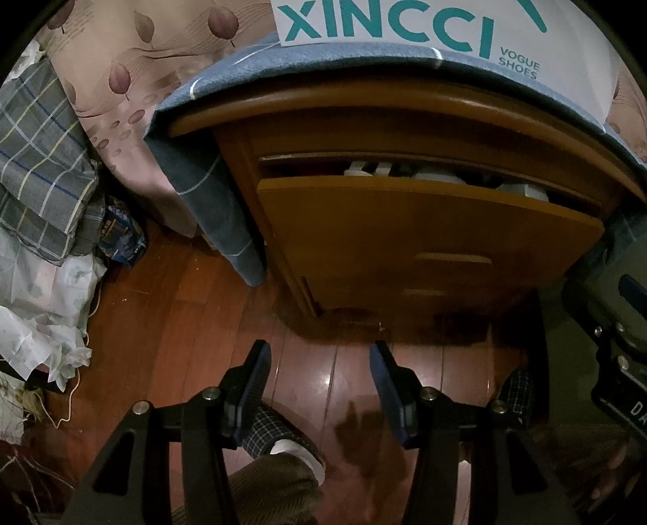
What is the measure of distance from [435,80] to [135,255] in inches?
36.90

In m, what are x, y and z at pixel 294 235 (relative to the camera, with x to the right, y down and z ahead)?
(-0.025, -0.043, 0.247)

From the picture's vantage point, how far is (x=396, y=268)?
28.9 cm

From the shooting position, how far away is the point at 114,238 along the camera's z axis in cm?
59.8

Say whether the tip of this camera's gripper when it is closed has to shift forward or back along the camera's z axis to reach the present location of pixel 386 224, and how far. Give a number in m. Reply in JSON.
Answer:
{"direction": "forward", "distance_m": 0.082}

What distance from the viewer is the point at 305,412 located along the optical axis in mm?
455

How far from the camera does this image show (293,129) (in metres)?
0.162

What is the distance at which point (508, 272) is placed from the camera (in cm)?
25.7

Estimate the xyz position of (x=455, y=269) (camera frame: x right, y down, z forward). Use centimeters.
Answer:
(16.4, -1.1, 26.7)

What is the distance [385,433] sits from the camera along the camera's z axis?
41.3 cm

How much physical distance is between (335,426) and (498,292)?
39.0 centimetres

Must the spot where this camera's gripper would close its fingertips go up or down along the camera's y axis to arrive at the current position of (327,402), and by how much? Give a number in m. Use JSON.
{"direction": "down", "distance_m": 0.217}

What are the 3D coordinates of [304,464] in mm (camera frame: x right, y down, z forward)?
(-23, 289, 307)

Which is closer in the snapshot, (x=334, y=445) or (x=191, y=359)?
(x=334, y=445)

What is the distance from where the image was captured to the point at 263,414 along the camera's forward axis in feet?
1.327

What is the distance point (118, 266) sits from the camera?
72.8cm

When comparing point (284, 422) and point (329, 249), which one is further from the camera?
point (284, 422)

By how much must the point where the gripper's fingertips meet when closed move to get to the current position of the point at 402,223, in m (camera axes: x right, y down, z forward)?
(0.074, -0.084, 0.077)

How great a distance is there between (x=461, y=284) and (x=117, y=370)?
35.03 inches

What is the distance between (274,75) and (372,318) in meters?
0.493

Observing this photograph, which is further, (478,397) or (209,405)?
(478,397)

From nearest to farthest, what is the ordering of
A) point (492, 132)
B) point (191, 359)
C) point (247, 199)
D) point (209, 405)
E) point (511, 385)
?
point (209, 405)
point (492, 132)
point (247, 199)
point (511, 385)
point (191, 359)

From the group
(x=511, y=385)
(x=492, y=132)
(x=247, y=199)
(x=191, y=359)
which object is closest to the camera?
(x=492, y=132)

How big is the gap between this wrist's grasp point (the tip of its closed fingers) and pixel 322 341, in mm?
401

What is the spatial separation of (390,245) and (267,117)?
0.542ft

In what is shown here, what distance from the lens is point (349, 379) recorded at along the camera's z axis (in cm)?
47.6

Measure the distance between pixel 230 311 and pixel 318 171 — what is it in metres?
0.454
